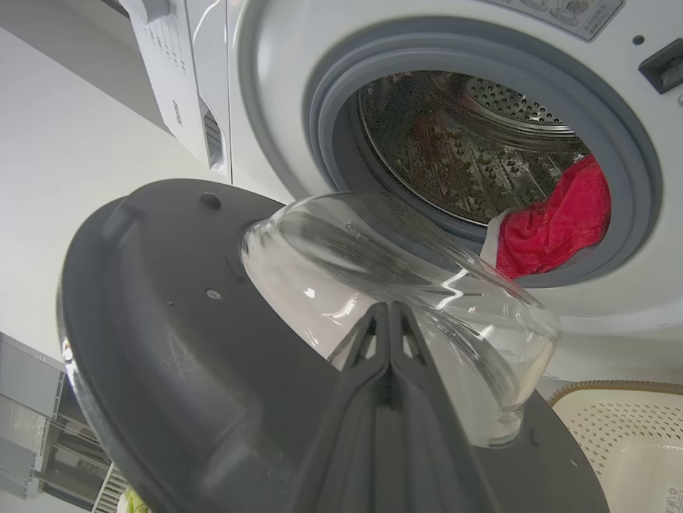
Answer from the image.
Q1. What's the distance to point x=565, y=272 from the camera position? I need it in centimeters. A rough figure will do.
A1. It's 33 centimeters away.

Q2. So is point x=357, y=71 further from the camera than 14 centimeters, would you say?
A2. Yes.

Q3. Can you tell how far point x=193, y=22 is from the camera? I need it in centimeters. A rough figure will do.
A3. Around 28 centimeters.

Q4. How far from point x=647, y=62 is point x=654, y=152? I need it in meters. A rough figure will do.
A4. Just about 0.06 meters.

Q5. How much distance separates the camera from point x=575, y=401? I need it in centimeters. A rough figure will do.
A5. Somewhere near 45 centimeters.

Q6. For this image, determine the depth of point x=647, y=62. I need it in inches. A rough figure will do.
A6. 6 inches, roughly.

